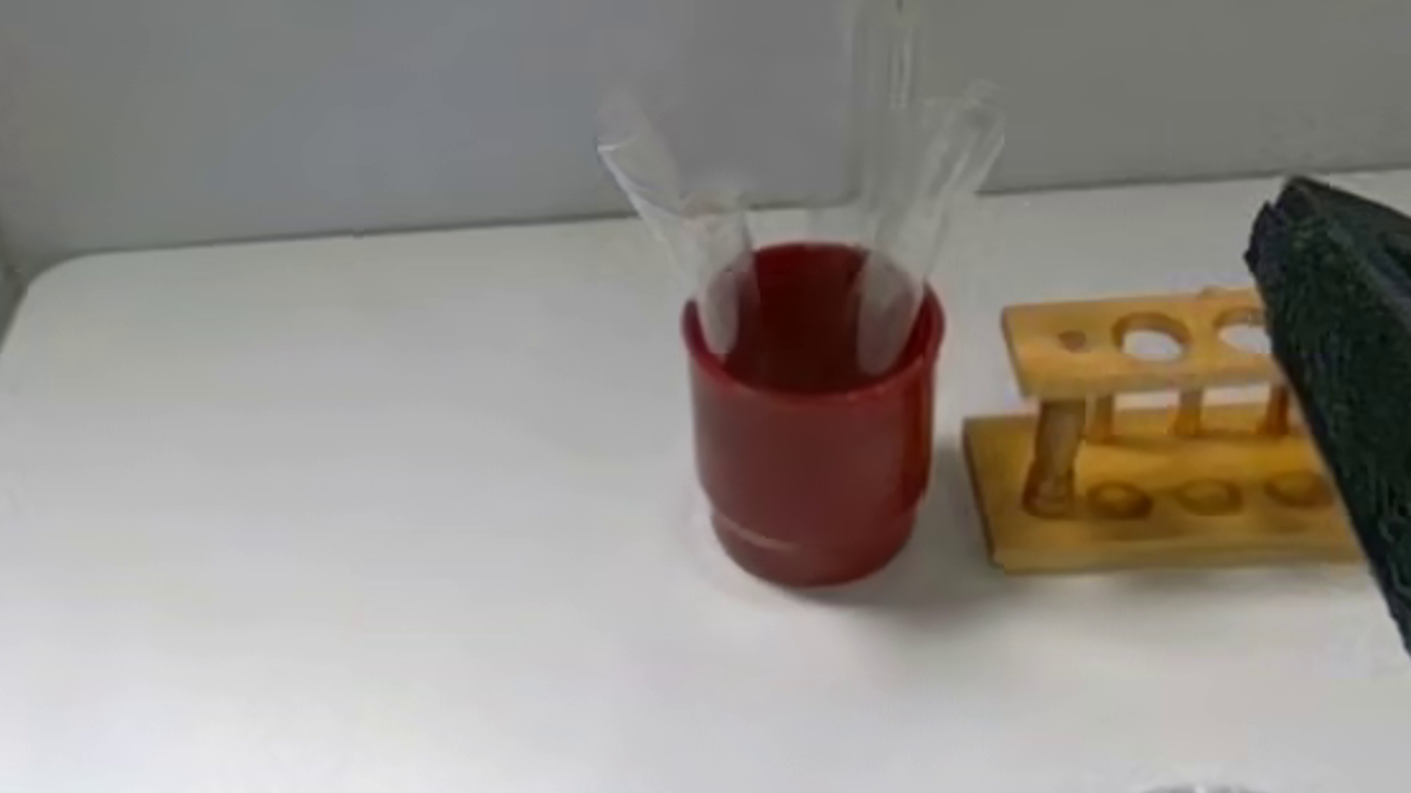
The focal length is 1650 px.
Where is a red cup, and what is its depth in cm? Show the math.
Location: (814, 428)
Endpoints: (812, 242), (812, 585)
Apparent size = 585 - 242 = 343 px
Physical size ≈ 11.4 cm
Distance from the camera = focal length * physical size / apparent size = 1650 * 11.4 / 343 = 54.8 cm
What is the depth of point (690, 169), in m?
0.73
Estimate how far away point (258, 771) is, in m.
0.52
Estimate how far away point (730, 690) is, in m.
0.52
